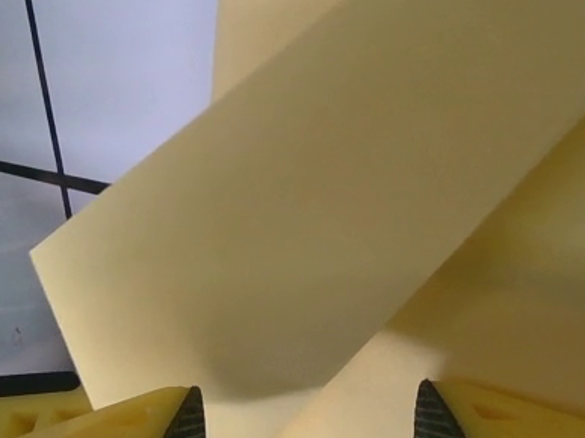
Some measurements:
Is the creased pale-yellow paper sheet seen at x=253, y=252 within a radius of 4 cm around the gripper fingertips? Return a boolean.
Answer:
True
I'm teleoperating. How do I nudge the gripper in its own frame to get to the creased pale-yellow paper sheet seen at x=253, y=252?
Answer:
Left by 0.9 cm; up by 2.5 cm; forward by 0.8 cm
